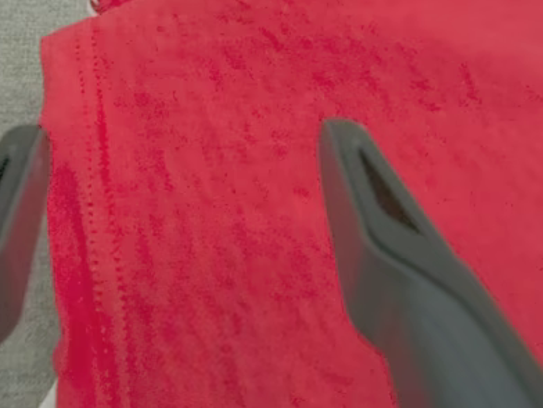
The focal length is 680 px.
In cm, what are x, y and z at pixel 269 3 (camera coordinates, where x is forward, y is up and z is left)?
(17.5, 5.2, 0.0)

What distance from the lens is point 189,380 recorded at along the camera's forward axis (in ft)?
0.474

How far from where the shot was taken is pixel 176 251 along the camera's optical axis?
154 millimetres

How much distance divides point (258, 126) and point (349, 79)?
0.025 meters

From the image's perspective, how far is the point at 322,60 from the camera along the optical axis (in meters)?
0.169

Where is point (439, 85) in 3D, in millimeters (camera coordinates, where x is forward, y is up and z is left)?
(162, 27, -38)

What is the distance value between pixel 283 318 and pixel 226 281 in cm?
1.4

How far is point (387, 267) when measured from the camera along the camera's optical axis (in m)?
0.086

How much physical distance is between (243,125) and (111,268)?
0.149 feet

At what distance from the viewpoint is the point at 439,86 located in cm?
16.1

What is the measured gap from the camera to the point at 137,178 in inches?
6.34

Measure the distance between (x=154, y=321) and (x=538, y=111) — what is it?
0.096 meters

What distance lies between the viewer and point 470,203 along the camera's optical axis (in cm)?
15.1

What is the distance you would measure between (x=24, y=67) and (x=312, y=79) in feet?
0.377

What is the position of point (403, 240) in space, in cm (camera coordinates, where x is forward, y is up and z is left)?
(8.7, -0.4, -1.6)

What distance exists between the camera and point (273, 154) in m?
0.162

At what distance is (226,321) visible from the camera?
14.9 cm
